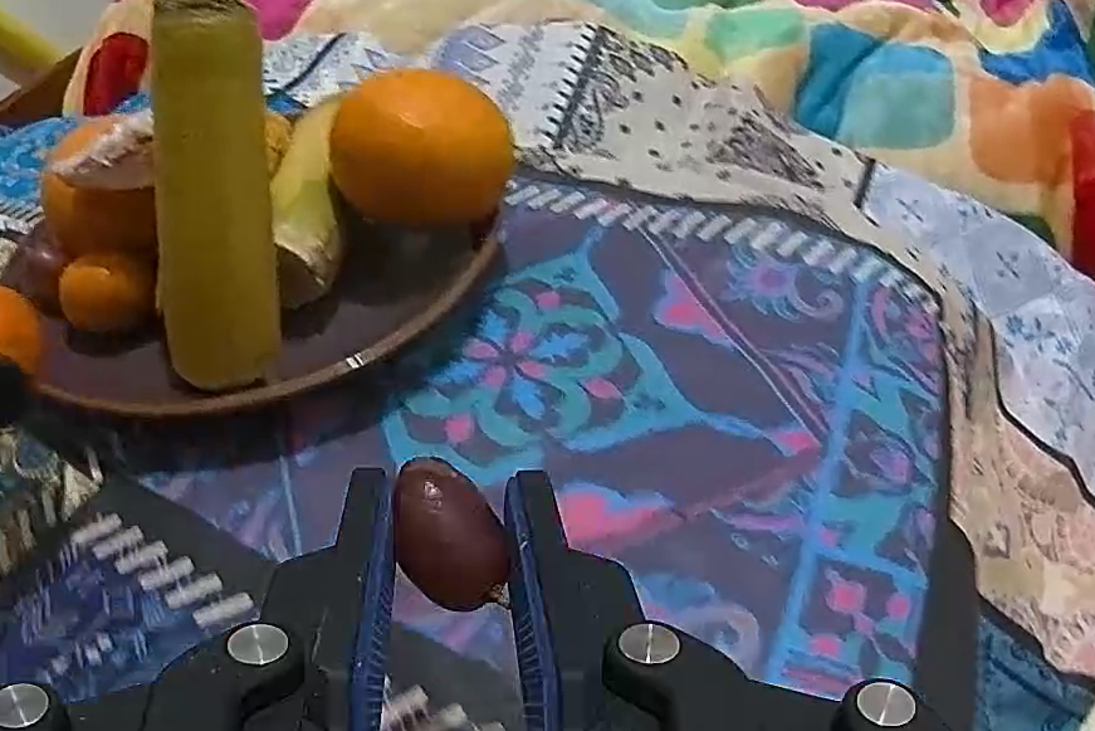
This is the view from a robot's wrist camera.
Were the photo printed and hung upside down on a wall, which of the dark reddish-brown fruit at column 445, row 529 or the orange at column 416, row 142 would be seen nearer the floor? The orange.
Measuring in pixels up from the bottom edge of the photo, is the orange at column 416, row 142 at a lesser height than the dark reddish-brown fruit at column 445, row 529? No.
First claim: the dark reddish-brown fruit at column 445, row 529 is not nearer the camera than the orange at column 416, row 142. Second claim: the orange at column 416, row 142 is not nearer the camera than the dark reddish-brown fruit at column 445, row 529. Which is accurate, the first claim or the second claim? The second claim.
